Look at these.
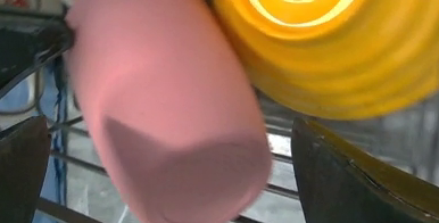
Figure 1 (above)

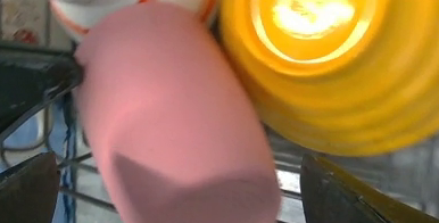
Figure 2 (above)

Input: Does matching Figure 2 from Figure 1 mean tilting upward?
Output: Yes
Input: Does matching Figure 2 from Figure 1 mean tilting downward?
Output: No
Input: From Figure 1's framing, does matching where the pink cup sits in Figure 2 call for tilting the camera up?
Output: Yes
